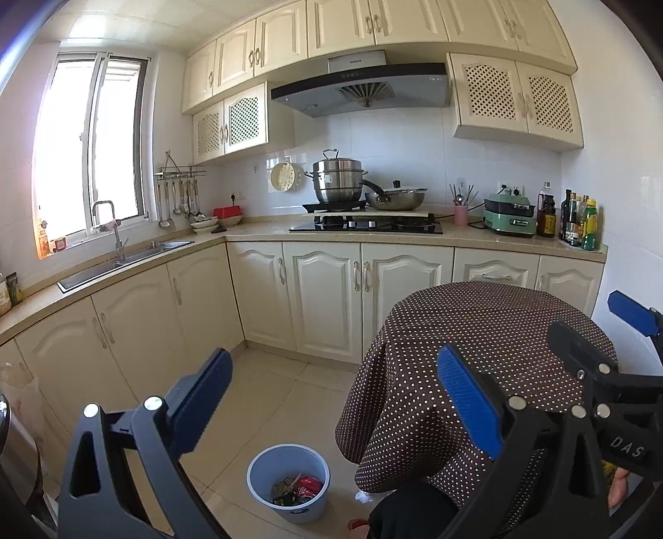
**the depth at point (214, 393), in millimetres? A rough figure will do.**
95 mm

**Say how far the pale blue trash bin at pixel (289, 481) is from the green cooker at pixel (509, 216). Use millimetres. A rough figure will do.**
1378 mm

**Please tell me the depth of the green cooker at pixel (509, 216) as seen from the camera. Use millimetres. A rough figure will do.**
911 mm

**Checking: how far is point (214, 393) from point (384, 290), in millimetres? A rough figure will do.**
1070 mm

